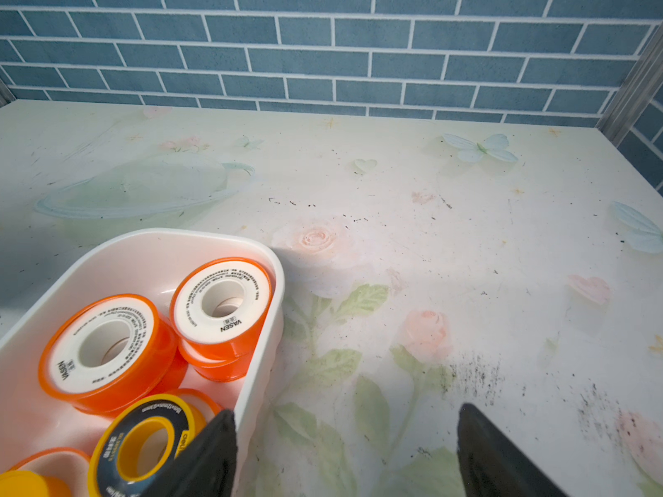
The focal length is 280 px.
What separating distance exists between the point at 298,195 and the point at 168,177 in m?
0.20

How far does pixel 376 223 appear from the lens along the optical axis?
0.34 meters

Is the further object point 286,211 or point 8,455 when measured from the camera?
point 286,211

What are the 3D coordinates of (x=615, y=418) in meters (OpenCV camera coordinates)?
(0.211, 0.118, 0.197)

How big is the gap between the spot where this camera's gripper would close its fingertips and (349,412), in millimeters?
128

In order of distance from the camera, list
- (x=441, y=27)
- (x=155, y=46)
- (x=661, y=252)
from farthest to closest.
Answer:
1. (x=155, y=46)
2. (x=441, y=27)
3. (x=661, y=252)

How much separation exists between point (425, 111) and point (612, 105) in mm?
317

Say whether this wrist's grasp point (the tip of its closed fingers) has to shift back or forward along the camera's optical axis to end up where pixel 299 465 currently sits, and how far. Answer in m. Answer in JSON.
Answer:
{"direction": "forward", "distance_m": 0.092}

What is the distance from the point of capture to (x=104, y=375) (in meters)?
0.18

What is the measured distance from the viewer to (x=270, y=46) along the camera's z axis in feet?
1.65

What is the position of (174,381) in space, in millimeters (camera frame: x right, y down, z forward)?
(-118, 94, 211)

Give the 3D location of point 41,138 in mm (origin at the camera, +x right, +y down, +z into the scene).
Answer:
(-496, -176, 500)

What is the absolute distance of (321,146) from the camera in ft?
1.51

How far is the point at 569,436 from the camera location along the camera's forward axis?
191mm

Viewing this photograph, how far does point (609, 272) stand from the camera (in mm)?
285

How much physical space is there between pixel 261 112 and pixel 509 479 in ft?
1.94

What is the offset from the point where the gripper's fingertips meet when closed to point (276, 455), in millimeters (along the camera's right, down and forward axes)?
(-41, 80, 96)

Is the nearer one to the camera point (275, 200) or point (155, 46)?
point (275, 200)

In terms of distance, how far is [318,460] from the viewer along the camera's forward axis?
187mm

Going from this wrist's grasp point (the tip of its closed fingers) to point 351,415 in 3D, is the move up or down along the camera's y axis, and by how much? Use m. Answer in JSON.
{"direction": "down", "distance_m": 0.063}

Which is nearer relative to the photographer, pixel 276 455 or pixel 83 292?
pixel 276 455

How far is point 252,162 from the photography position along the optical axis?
43.3 cm

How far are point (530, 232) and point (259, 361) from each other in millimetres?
332

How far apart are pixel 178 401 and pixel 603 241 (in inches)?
17.43

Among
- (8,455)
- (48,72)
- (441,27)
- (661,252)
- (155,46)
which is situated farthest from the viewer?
(48,72)

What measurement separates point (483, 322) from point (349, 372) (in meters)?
0.13

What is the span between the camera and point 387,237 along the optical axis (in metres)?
0.32
